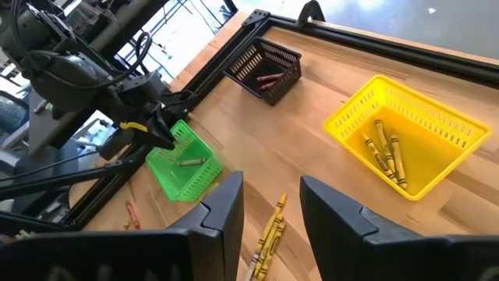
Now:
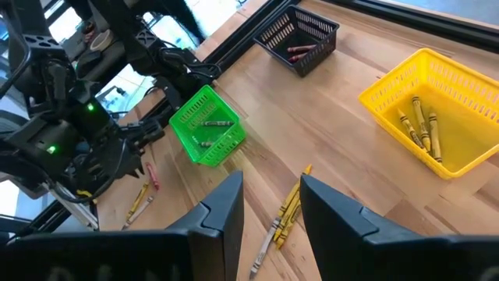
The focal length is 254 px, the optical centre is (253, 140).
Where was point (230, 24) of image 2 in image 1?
[202, 56]
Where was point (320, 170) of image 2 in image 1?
[295, 199]
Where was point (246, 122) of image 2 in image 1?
[222, 154]
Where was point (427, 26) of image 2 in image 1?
[382, 51]
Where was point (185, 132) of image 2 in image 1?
[162, 168]
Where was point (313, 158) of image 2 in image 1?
[287, 187]
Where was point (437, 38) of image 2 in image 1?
[392, 62]
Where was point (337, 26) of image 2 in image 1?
[299, 55]
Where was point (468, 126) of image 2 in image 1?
[427, 146]
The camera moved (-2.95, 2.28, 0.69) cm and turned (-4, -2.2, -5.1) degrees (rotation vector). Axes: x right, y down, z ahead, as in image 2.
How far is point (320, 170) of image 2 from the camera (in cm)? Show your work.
In image 1: (295, 199)
Lens distortion: small
Without the rotation = (295, 199) rotated by (4, 2.2, 5.1) degrees = (300, 185)
Parallax in x = 300 - 320 = -20 px
Pixels from centre = 300 - 253 = 47 px
Depth = (focal length · move right - pixels from centre · move ahead) / parallax = (254 · (-2.95) - 47 · 0.69) / (-20) = (-749.3 - 32.43) / (-20) = -781.73 / (-20) = 39.1 cm
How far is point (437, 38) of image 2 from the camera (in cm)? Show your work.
In image 1: (392, 62)
Lens distortion: small
Without the rotation = (392, 62) rotated by (4, 2.2, 5.1) degrees = (416, 54)
Parallax in x = 416 - 437 = -21 px
Pixels from centre = 416 - 253 = 163 px
Depth = (focal length · move right - pixels from centre · move ahead) / parallax = (254 · (-2.95) - 163 · 0.69) / (-21) = (-749.3 - 112.47) / (-21) = -861.77 / (-21) = 41.0 cm
